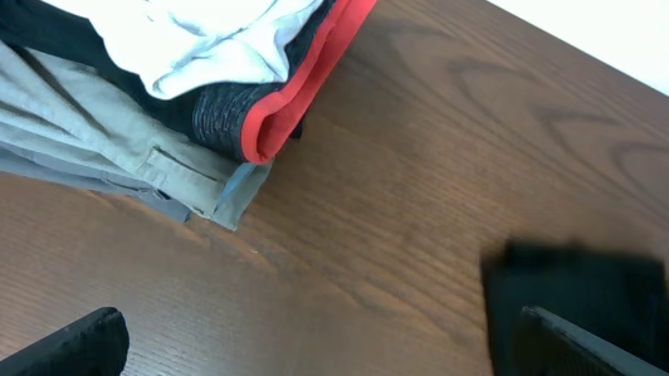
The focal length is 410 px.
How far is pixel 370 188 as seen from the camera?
1.202 ft

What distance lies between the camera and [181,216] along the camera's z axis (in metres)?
0.299

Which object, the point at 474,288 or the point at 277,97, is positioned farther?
the point at 474,288

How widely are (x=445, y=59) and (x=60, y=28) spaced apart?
0.332 meters

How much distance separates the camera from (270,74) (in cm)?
27.2

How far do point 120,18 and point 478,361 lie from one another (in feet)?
1.231

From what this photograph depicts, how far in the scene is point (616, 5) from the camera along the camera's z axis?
405 mm

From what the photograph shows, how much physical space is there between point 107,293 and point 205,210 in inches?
4.29

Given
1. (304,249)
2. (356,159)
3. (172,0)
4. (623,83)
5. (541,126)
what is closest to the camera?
(172,0)

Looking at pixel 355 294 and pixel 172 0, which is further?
pixel 355 294

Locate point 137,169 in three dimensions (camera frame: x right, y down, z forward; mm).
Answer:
(-125, -12, 255)

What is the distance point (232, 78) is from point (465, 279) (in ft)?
0.869

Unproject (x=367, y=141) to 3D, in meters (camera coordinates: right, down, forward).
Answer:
(0.030, -0.043, 0.375)

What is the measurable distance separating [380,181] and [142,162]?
20.0 cm

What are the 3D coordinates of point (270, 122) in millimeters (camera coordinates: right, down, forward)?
(-43, -44, 272)

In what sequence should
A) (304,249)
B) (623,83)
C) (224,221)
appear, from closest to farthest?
1. (224,221)
2. (304,249)
3. (623,83)

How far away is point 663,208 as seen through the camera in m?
0.448

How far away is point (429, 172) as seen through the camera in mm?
384

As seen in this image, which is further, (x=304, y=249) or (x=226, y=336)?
(x=304, y=249)

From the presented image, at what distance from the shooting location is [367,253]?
1.158 feet

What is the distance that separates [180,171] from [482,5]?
1.207ft

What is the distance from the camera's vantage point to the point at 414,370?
34.2 cm

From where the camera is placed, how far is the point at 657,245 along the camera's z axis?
43.5cm
